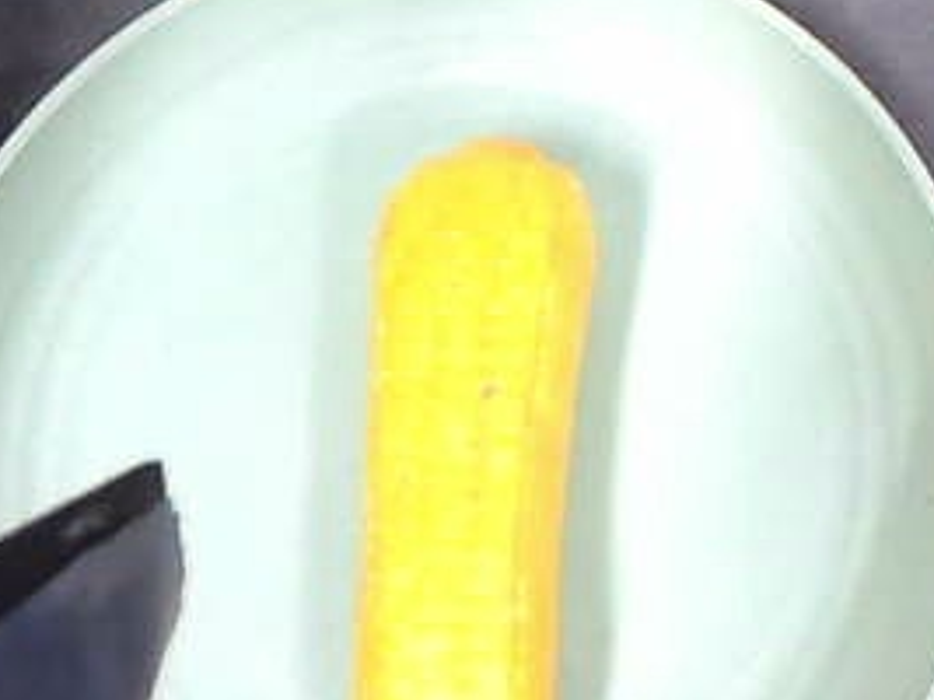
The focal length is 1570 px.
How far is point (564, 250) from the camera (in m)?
0.282
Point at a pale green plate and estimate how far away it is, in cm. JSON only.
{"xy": [145, 292], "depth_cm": 31.0}
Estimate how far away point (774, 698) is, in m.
0.286
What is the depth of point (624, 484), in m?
0.299
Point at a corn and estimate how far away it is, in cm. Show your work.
Location: (487, 229)
Edges: (365, 532), (557, 550)
Apparent size = √((557 − 365)² + (550 − 532)²) = 193 px
Actual size ≈ 3.3 cm
Depth = focal length × actual size / apparent size = 1570 × 3.3 / 193 = 26.8 cm
